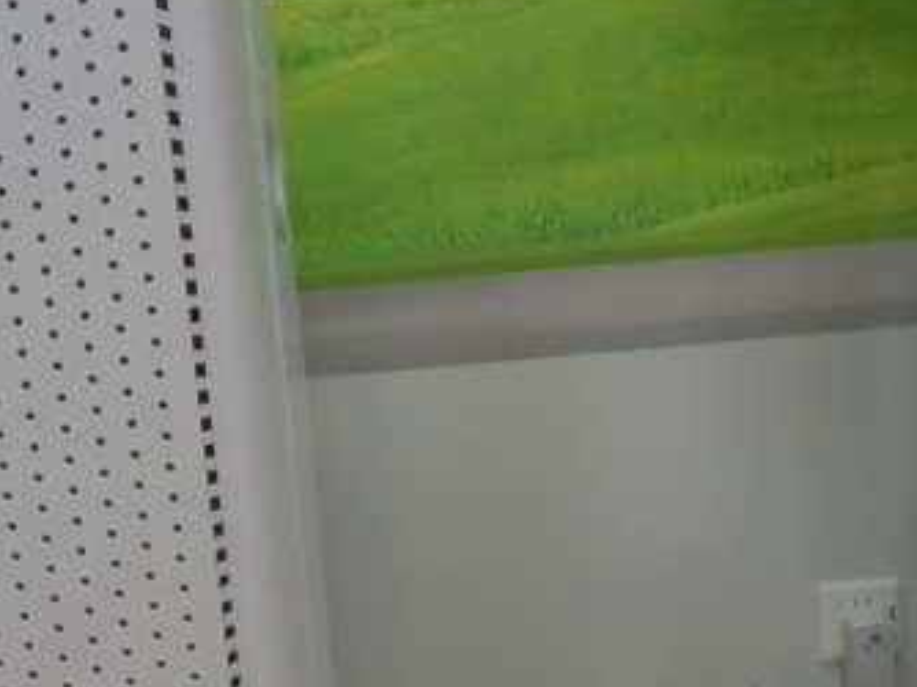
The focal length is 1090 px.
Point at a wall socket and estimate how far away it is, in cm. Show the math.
Position in the image: (849, 600)
Endpoints: (819, 619), (899, 619)
Apparent size = 899 − 819 = 80 px
Actual size ≈ 8.0 cm
Depth = focal length × actual size / apparent size = 1090 × 8.0 / 80 = 109.0 cm
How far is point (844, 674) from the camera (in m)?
1.12
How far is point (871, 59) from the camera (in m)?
1.04
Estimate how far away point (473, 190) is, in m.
1.05
